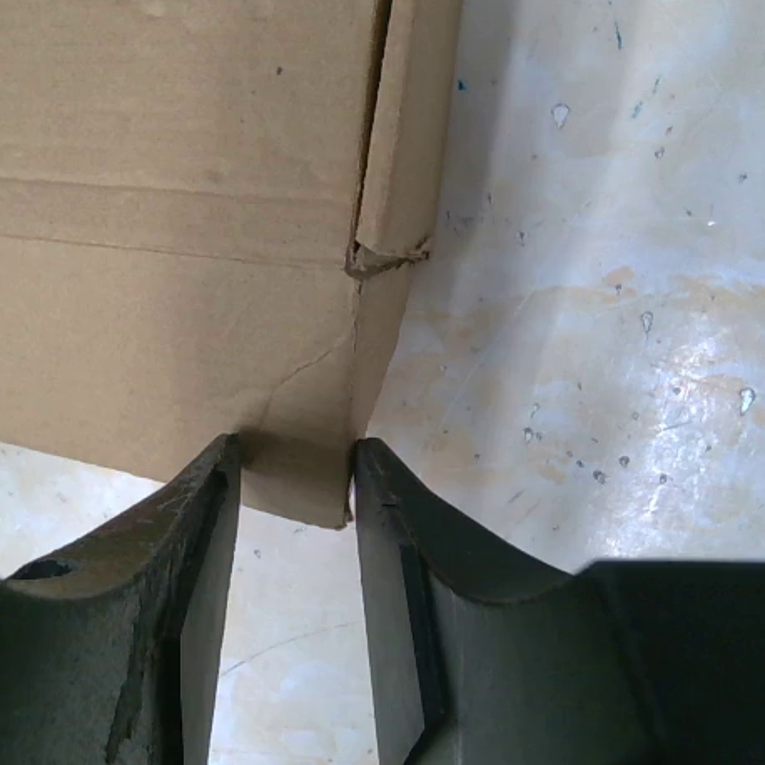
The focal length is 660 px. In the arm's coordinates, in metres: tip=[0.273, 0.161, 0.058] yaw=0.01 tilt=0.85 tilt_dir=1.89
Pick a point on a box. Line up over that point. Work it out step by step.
Box: pixel (72, 166)
Going straight down, the gripper lands at: (290, 458)
Gap right in the picture ≈ -0.046 m
Gap up in the picture ≈ 0.065 m
Picture right, in the arm's axes = (cos(yaw), sin(yaw)) = (cos(0.01), sin(0.01)) = (1.000, 0.010)
Picture up, in the arm's axes = (-sin(yaw), cos(yaw)) = (-0.010, 1.000)
Move = gap right * picture right + gap up * picture up = -0.046 * (1.000, 0.010) + 0.065 * (-0.010, 1.000) = (-0.047, 0.065) m
Target = tip + move = (0.273, 0.161) + (-0.047, 0.065) = (0.226, 0.226) m
Distance to move = sqrt((-0.047)^2 + 0.065^2) = 0.080 m
Lined up before the move (within 0.02 m)? 0.080 >= 0.02, so no
